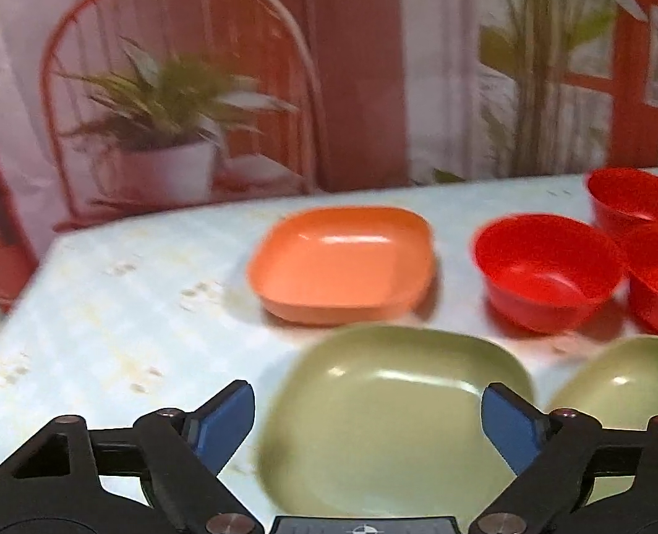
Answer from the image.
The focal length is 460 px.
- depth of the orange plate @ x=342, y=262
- 41.5 cm.
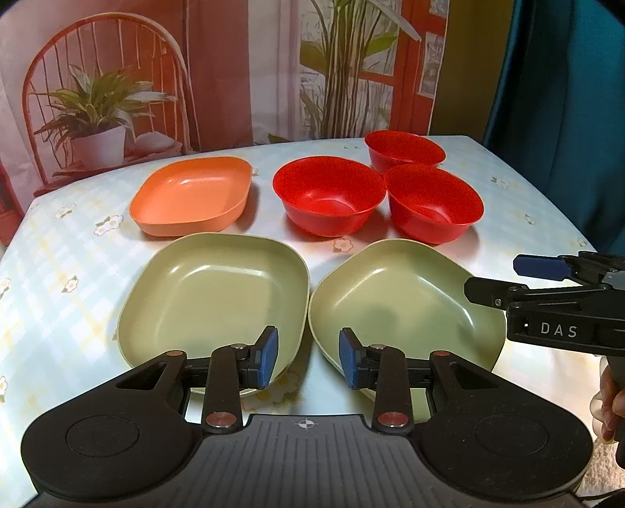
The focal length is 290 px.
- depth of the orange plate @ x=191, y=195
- 35.8 cm.
